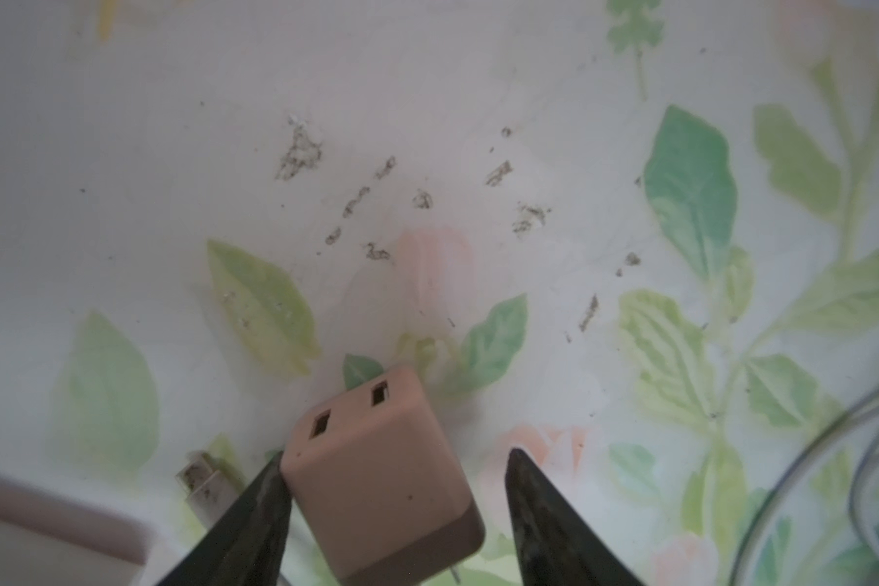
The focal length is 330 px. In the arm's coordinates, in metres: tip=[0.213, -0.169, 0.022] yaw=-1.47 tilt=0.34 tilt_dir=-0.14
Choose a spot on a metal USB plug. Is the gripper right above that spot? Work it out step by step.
Metal USB plug: at (203, 484)
Where the gripper would land: (404, 471)
Gap right in the picture: about -0.062 m
Gap up in the picture: about -0.008 m
Picture right, in the arm's axes = (cos(yaw), sin(yaw)) = (cos(-1.47), sin(-1.47)) = (0.101, -0.995)
Picture up, in the arm's axes = (-sin(yaw), cos(yaw)) = (0.995, 0.101)
Move = gap right * picture right + gap up * picture up = -0.062 * (0.101, -0.995) + (-0.008) * (0.995, 0.101) = (-0.014, 0.061) m
New position = tip + move = (0.213, -0.169) + (-0.014, 0.061) = (0.199, -0.108) m
Distance to move = sqrt((-0.014)^2 + 0.061^2) = 0.063 m
Lined up (within 0.02 m)? 0.063 >= 0.02, so no
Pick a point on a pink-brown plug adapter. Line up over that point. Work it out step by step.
Pink-brown plug adapter: at (381, 489)
Where the gripper would land: (404, 471)
Gap right in the picture: about -0.007 m
Gap up in the picture: about 0.004 m
Picture right, in the arm's axes = (cos(yaw), sin(yaw)) = (cos(-1.47), sin(-1.47)) = (0.101, -0.995)
Picture up, in the arm's axes = (-sin(yaw), cos(yaw)) = (0.995, 0.101)
Move = gap right * picture right + gap up * picture up = -0.007 * (0.101, -0.995) + 0.004 * (0.995, 0.101) = (0.003, 0.007) m
New position = tip + move = (0.213, -0.169) + (0.003, 0.007) = (0.216, -0.162) m
Distance to move = sqrt(0.003^2 + 0.007^2) = 0.008 m
Already lined up (within 0.02 m)? 0.008 < 0.02, so yes
